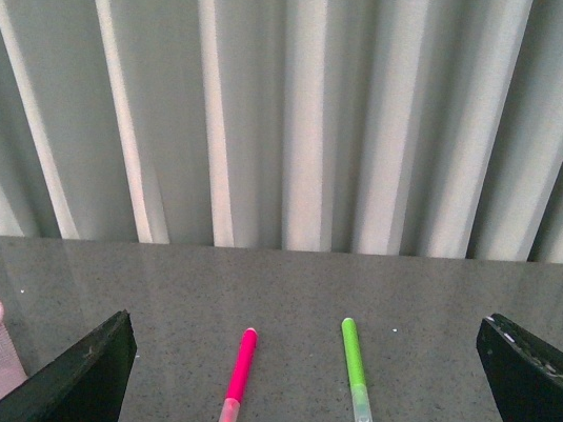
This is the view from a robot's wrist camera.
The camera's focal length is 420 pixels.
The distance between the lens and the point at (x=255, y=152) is sixty-one centimetres.
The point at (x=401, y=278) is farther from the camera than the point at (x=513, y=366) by fifty centimetres.
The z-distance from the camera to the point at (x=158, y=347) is forty-five centimetres.
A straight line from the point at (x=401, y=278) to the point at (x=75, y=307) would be forty-four centimetres long.
